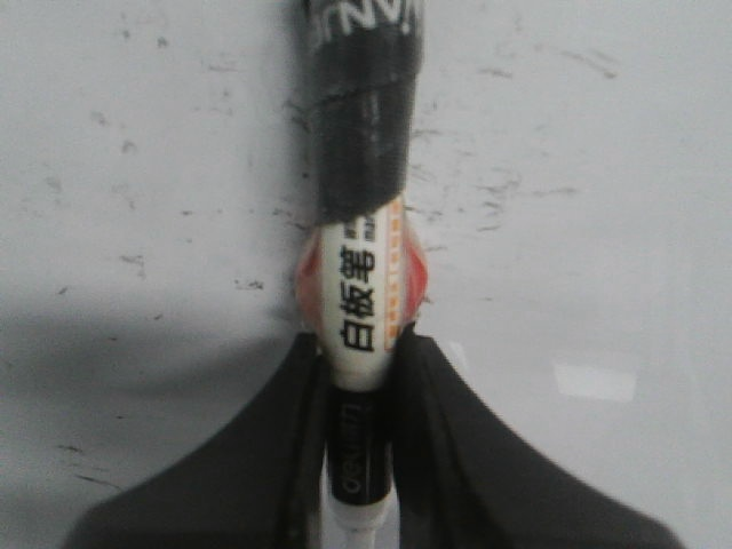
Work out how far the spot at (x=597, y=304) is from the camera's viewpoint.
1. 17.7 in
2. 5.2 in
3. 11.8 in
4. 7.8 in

2

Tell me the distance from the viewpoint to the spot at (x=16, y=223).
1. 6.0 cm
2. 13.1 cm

2

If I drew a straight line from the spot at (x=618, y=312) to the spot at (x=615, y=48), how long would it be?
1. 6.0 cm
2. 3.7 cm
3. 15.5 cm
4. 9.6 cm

1

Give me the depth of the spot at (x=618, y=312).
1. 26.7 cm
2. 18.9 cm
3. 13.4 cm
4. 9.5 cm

3

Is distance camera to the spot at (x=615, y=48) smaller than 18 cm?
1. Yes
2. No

1

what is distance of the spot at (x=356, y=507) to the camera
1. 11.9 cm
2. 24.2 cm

1

